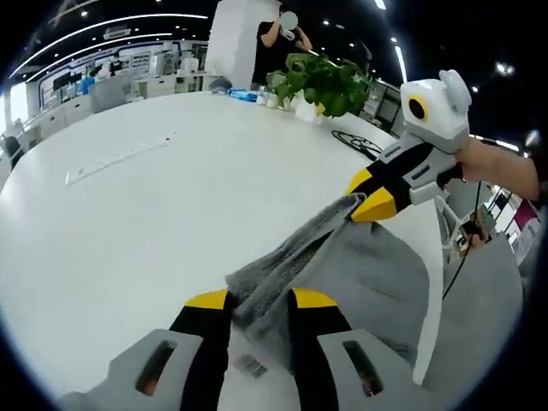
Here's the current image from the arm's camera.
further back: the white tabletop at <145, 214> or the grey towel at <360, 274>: The white tabletop
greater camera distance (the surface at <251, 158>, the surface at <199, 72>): The surface at <199, 72>
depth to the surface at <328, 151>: 44 cm
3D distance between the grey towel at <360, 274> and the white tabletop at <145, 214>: 24 cm
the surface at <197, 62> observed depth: 215 cm
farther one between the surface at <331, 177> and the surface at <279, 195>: The surface at <331, 177>
